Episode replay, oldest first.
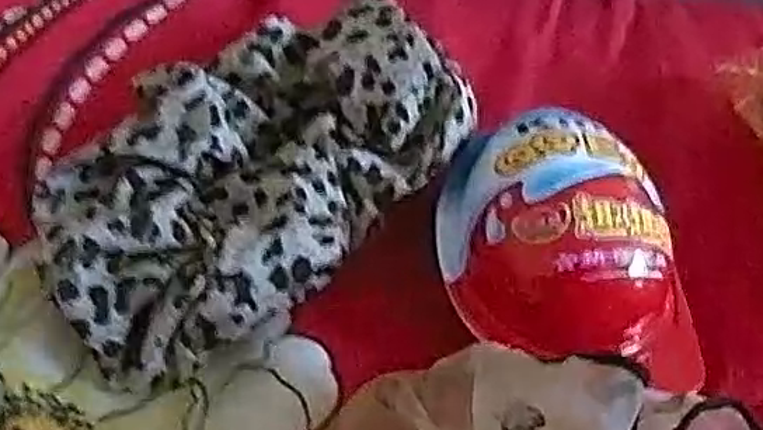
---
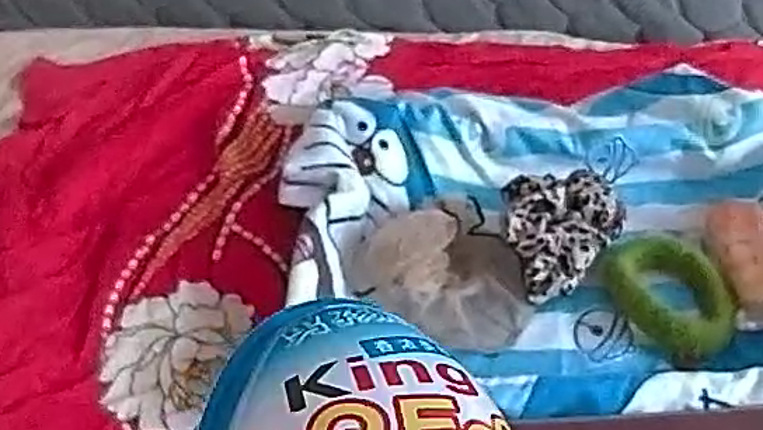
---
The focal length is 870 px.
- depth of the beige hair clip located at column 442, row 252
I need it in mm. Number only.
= 456
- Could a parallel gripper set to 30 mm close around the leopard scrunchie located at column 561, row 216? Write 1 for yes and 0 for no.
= 0
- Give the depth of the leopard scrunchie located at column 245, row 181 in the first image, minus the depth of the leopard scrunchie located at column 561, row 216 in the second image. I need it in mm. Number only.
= -303
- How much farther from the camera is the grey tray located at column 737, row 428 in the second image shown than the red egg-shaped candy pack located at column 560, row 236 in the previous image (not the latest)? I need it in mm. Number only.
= 227
